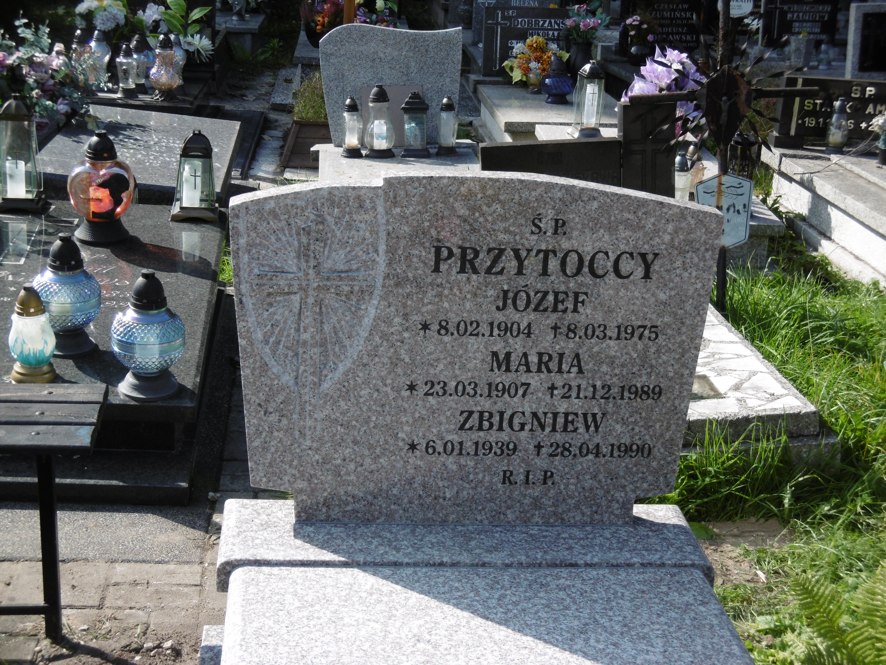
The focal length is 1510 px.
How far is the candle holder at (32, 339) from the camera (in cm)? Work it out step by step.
Edges: (30, 283), (32, 383)
True span ≈ 22.8 cm
Span in pixels = √((32 - 30)² + (383 - 283)²) = 100 px
Distance = focal length · true span / span in pixels = 1510 · 22.8 / 100 = 344.3 cm
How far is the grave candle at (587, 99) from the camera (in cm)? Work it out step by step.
Edges: (590, 60), (584, 138)
True span ≈ 33.8 cm
Span in pixels = √((590 - 584)² + (138 - 60)²) = 78 px
Distance = focal length · true span / span in pixels = 1510 · 33.8 / 78 = 654.3 cm
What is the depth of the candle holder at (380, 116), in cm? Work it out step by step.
Edges: (379, 84), (378, 158)
True span ≈ 29.8 cm
Span in pixels = √((379 - 378)² + (158 - 84)²) = 74 px
Distance = focal length · true span / span in pixels = 1510 · 29.8 / 74 = 608.1 cm
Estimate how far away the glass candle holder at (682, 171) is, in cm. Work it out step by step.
Edges: (682, 149), (682, 200)
True span ≈ 18.2 cm
Span in pixels = 200 - 149 = 51 px
Distance = focal length · true span / span in pixels = 1510 · 18.2 / 51 = 538.9 cm
